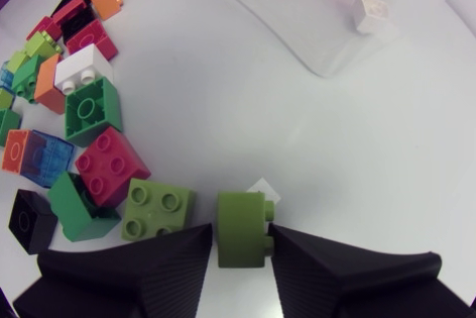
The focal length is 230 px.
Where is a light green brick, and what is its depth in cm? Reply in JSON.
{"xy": [241, 229], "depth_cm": 8.6}
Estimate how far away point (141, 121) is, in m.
0.129
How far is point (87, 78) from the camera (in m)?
0.108
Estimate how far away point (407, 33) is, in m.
0.154
